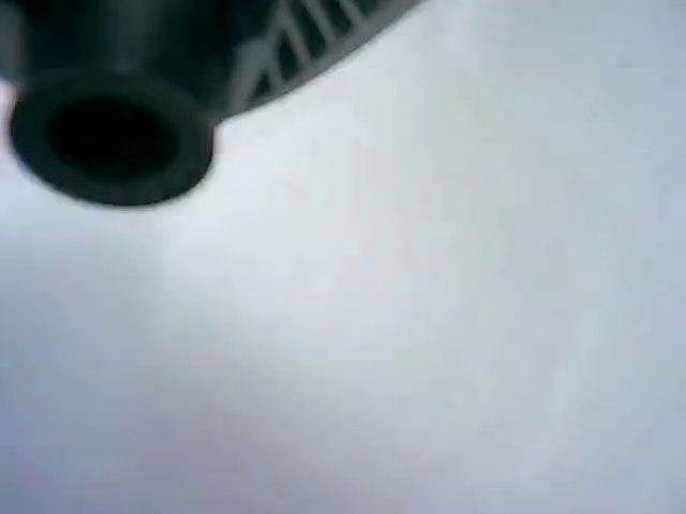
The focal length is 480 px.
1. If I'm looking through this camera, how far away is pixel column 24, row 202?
roughly 151 millimeters
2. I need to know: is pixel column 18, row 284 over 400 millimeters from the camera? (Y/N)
N
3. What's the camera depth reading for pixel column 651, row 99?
roughly 122 millimeters
